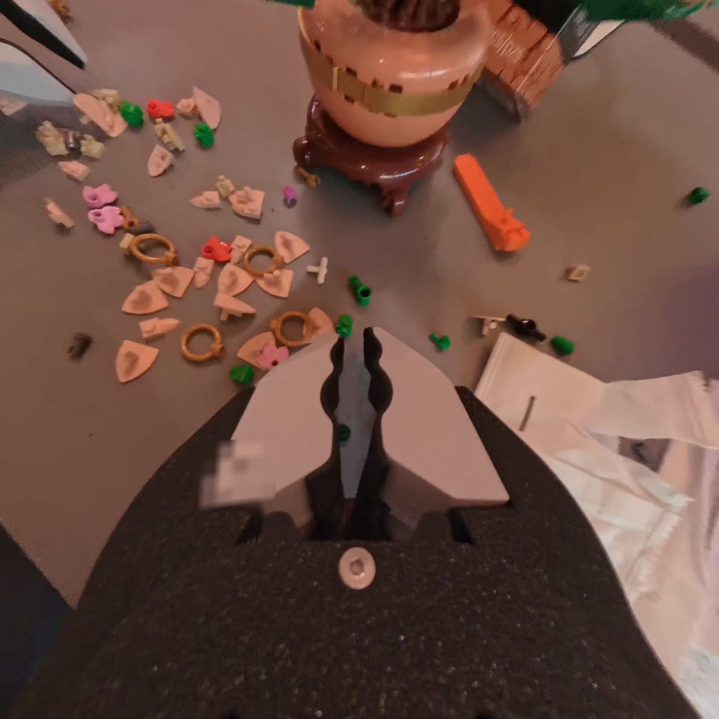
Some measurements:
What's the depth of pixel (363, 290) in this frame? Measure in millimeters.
Maybe 158mm.
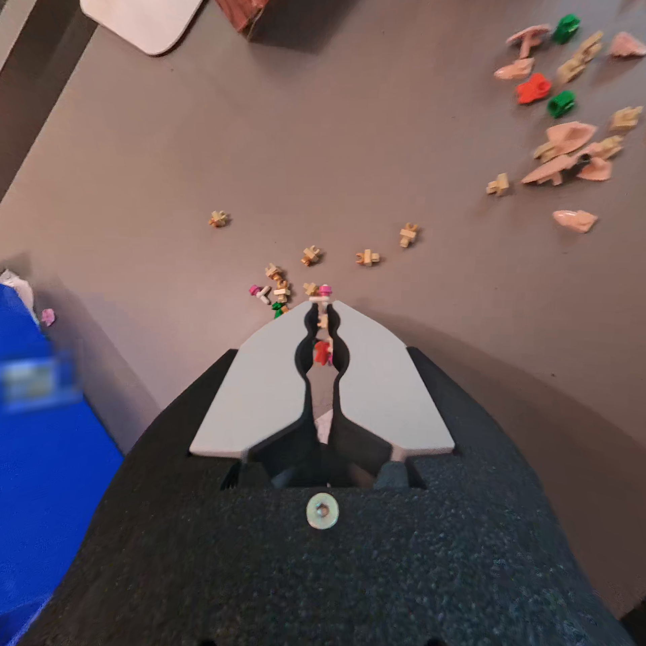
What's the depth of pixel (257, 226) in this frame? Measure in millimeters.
Maybe 192mm.
